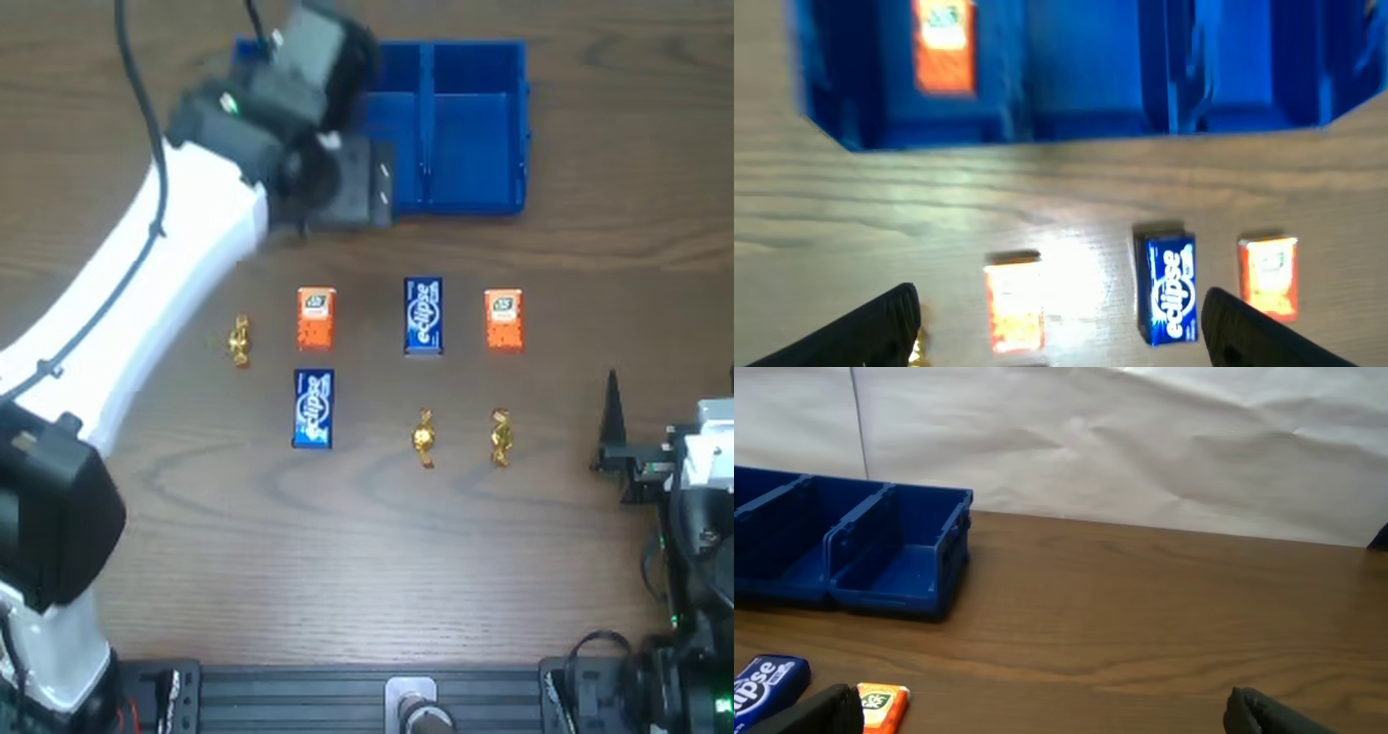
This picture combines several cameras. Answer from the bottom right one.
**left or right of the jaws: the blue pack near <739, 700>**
Left.

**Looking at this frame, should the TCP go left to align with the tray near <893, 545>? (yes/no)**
Yes.

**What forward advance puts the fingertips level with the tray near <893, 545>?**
34.4 centimeters.

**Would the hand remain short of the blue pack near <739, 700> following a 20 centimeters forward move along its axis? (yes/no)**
No.

